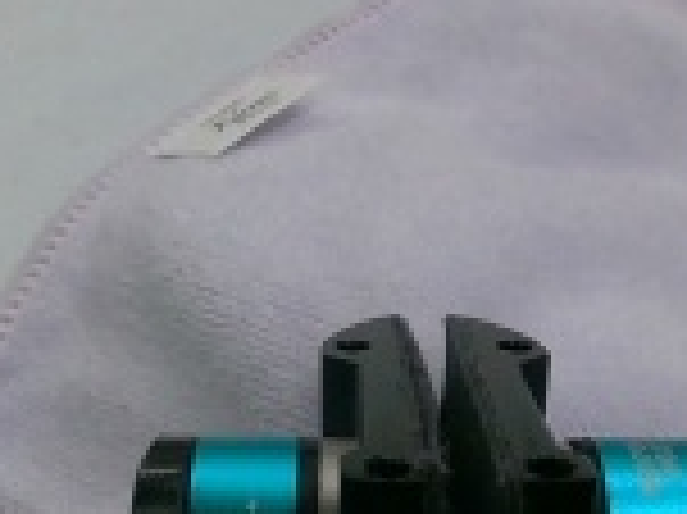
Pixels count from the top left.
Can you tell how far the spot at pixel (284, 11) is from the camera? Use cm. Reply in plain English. 25.1 cm, roughly.
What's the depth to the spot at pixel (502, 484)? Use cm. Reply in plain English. It's about 8.0 cm away.
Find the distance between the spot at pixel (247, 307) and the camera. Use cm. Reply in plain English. It's roughly 13.2 cm from the lens.
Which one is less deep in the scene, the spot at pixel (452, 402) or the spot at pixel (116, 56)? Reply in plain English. The spot at pixel (452, 402) sits closer.
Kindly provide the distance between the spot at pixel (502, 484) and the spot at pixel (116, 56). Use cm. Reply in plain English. ~18.3 cm
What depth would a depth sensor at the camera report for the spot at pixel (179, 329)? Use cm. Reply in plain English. 13.5 cm or so.
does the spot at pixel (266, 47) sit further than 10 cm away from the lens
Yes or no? Yes
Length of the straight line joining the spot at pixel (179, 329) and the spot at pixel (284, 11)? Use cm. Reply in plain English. Around 13.5 cm, point to point.
